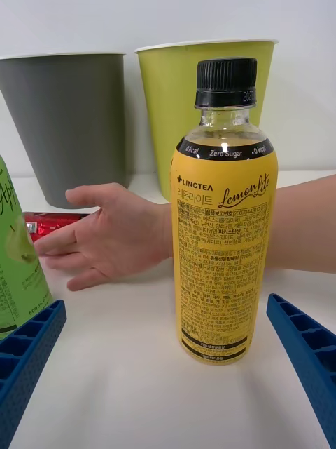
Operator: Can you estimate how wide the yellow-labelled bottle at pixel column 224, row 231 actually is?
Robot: Roughly 58 mm
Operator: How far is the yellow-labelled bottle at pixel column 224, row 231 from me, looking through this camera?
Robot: Roughly 150 mm
